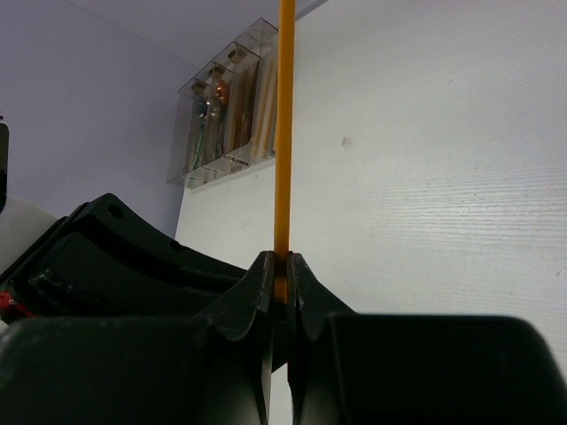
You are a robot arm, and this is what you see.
In the depth comparison of pixel (422,26) and pixel (218,182), the closer one is pixel (422,26).
The segment joining pixel (360,91) and pixel (493,184) has a length of 217 mm.
Between pixel (360,91) and pixel (29,186), the greater distance from the camera belongs to pixel (29,186).
